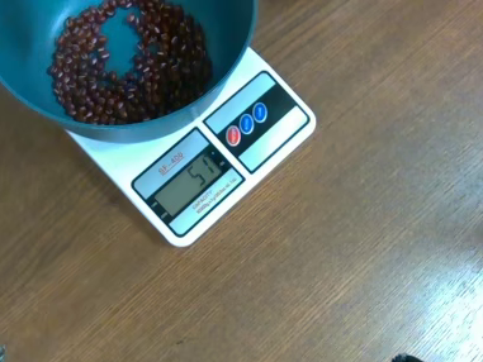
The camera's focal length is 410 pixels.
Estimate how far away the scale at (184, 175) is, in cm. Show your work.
Real span ≈ 15.5 cm
Edge pixels: (124, 194), (267, 63)
Apparent span = √((267 - 124)² + (194 - 63)²) = 194 px
Distance from the camera = focal length · real span / apparent span = 410 · 15.5 / 194 = 32.8 cm
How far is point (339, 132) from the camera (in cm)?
34.1
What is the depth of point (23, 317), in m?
0.30
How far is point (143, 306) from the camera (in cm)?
30.7
